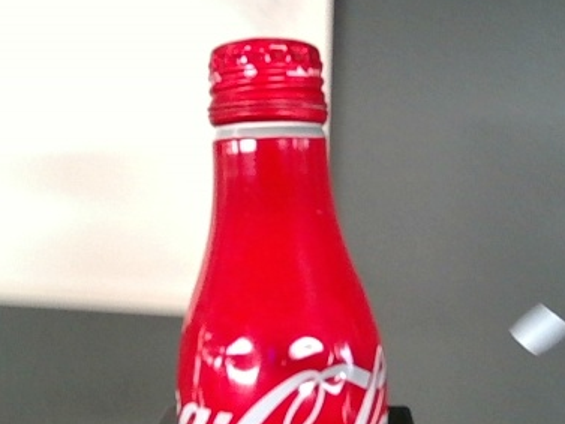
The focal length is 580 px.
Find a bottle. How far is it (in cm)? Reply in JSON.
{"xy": [282, 370], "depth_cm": 12.3}
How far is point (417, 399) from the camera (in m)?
0.384
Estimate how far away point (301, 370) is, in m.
0.124
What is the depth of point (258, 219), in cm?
13.0
